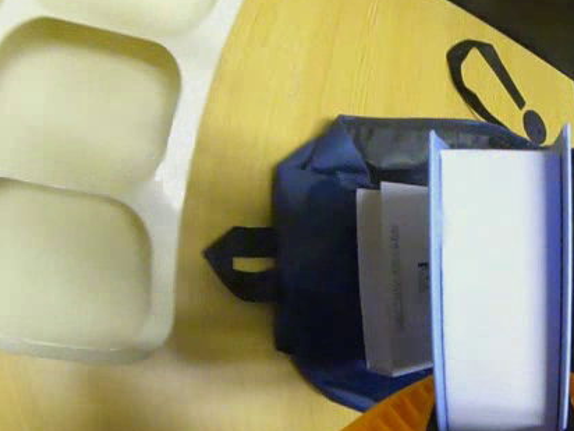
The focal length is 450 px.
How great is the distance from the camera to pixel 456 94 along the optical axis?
46.2cm

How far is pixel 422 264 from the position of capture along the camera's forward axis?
13.04 inches

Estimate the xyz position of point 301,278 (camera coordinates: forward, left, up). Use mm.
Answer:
(337, -10, -53)

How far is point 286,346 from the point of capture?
0.334 metres

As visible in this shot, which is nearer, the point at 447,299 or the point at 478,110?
the point at 447,299

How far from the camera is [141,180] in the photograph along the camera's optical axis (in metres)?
0.184

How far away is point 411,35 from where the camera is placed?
0.450 m

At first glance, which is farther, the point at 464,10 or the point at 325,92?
the point at 464,10

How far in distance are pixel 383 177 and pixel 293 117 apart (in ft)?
0.334

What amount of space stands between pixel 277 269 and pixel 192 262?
6.7cm

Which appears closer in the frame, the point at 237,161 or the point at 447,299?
the point at 447,299

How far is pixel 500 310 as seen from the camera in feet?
0.349

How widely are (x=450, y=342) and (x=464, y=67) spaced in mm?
462

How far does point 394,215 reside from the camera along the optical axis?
1.081 ft

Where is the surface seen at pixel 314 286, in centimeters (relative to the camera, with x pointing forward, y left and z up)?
(33.8, -1.9, -6.1)

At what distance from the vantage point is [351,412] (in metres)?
0.355

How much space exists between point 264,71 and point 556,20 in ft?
1.306

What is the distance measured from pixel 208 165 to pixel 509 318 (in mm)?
285

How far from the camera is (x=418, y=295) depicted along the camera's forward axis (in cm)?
32.6

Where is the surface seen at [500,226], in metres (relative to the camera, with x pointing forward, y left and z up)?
(0.107, -0.057, -0.004)

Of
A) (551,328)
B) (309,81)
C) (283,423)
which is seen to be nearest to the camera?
(551,328)

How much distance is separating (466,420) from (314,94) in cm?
34.4

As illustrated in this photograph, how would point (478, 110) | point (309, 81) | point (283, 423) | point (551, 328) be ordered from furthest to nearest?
point (478, 110), point (309, 81), point (283, 423), point (551, 328)
